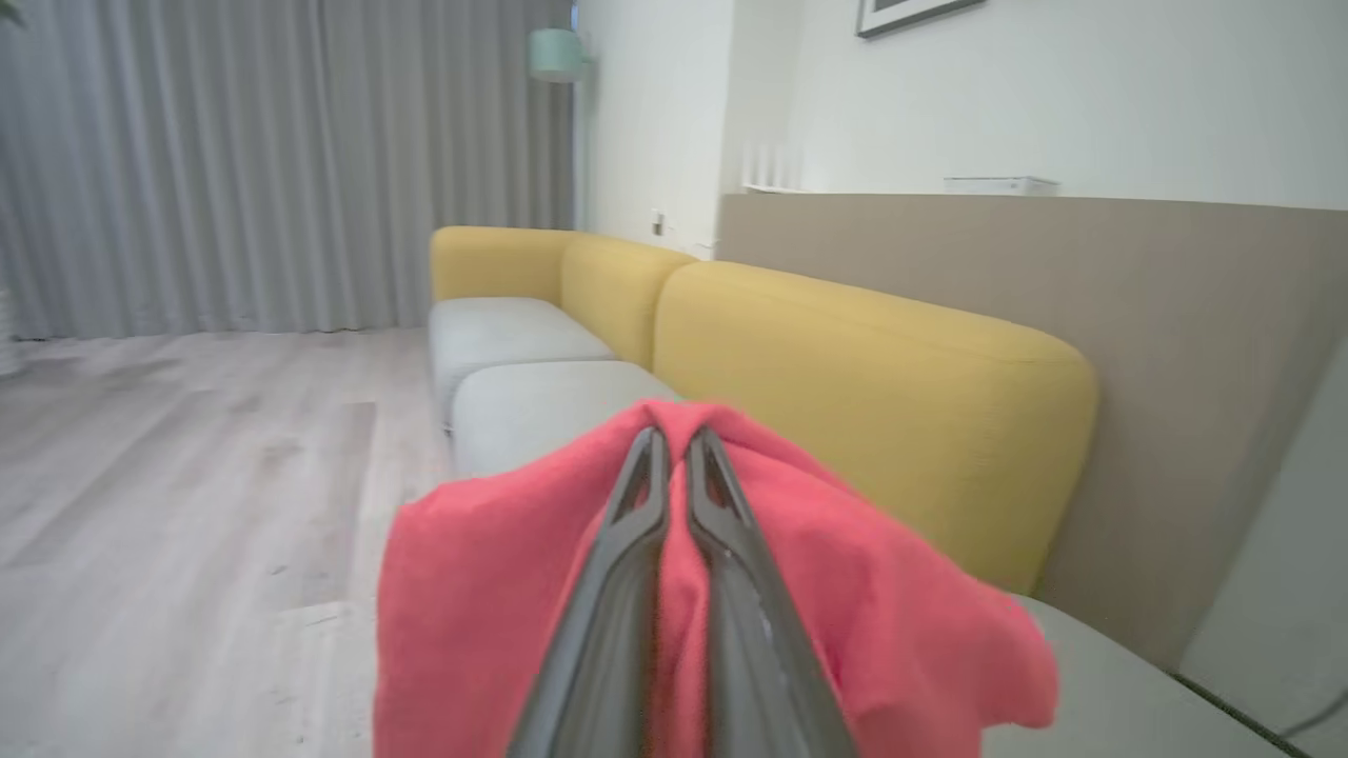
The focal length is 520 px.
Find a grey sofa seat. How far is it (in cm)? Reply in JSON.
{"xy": [527, 403], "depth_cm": 120.5}
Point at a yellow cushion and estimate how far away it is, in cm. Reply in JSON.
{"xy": [933, 398], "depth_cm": 77.0}
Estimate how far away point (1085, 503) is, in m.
0.846
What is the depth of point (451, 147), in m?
3.090
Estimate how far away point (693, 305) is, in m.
1.441
